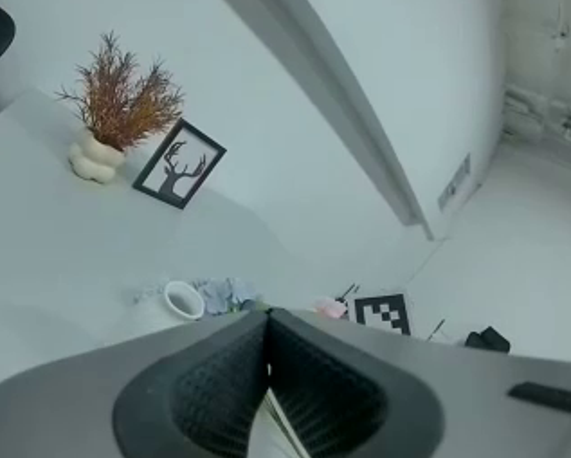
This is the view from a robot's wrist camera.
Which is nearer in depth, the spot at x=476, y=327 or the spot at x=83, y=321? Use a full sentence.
Of the spot at x=476, y=327 and the spot at x=83, y=321, the one in front from the camera's view is the spot at x=83, y=321.
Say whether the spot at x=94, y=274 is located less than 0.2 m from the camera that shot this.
Nope.
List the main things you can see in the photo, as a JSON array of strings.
["reddish-brown plant", "cream lumpy vase", "framed deer picture", "white cylindrical vase", "pale blue flowers", "pink flower", "black-and-white square marker", "dark gripper fingers"]
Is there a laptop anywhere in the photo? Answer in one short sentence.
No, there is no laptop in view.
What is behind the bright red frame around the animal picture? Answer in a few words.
The frame is black; a pale wall is behind it.
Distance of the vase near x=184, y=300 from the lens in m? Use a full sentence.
The photo places the vase near x=184, y=300 at a depth of 0.215 m.
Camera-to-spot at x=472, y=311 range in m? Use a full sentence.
The depth of the spot at x=472, y=311 is 2.486 m.
